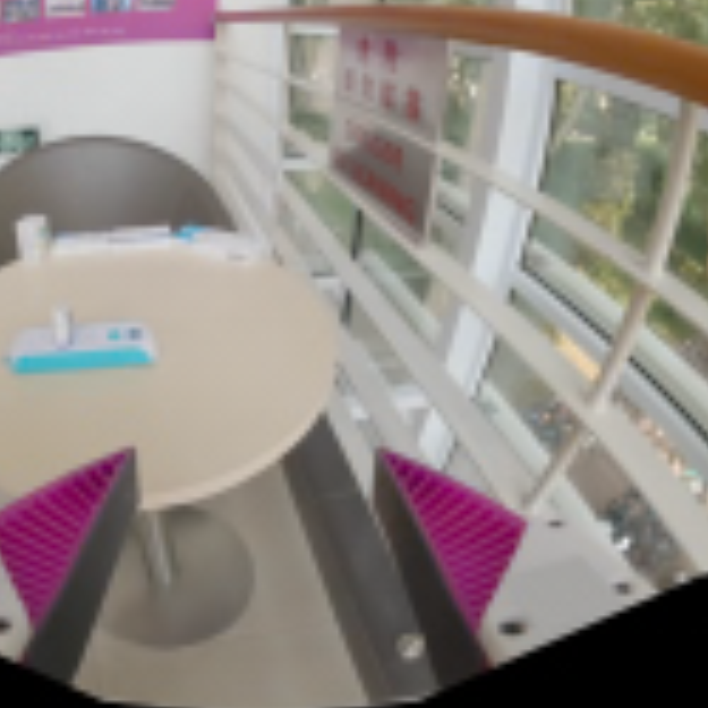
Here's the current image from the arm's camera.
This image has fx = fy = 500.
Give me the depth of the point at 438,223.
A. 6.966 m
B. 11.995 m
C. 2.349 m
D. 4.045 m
C
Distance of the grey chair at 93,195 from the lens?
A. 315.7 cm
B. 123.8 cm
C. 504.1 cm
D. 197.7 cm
B
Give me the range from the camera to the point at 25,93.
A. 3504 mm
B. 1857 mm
B
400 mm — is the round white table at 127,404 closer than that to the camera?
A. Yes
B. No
B
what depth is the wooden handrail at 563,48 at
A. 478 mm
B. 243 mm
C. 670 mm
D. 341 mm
D
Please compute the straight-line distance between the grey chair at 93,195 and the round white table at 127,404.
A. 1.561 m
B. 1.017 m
B
